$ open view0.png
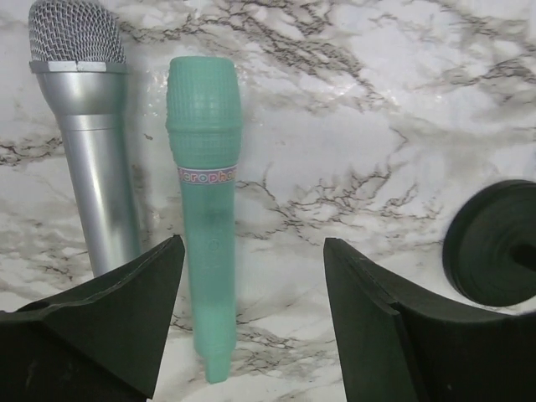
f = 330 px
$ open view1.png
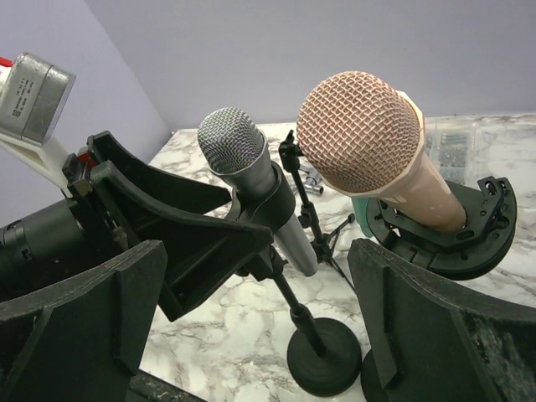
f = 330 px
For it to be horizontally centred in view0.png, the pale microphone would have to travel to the right.
